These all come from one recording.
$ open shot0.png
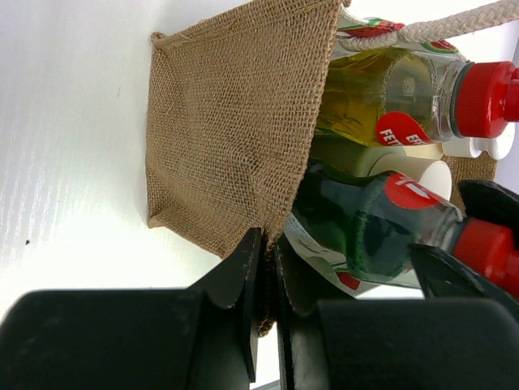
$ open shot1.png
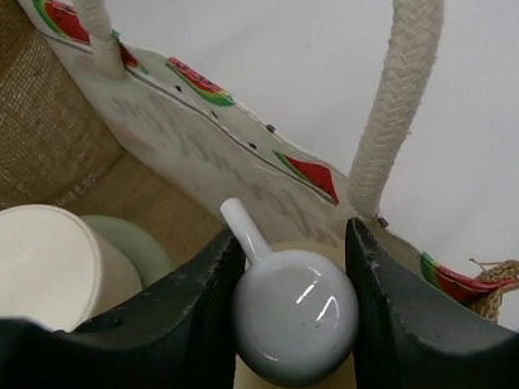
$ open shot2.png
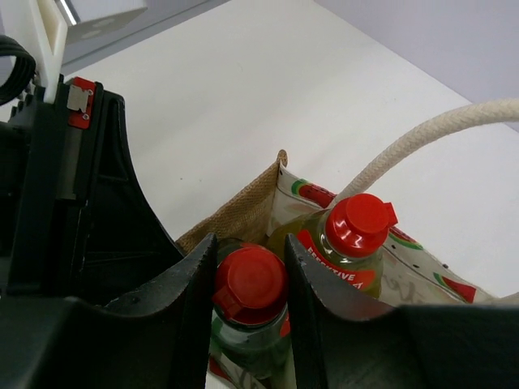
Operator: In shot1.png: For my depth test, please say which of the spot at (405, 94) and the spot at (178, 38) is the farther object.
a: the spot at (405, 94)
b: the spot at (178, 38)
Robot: b
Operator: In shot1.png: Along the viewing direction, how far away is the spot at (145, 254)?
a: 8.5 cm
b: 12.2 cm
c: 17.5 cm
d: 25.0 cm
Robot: c
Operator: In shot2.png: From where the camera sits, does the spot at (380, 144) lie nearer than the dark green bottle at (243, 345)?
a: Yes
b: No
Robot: b
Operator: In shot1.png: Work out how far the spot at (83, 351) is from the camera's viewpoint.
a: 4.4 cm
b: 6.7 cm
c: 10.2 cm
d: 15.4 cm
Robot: a
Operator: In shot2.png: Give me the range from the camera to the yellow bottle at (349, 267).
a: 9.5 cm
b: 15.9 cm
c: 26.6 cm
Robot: b
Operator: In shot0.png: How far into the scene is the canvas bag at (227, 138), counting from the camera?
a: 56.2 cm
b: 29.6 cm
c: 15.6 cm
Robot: c
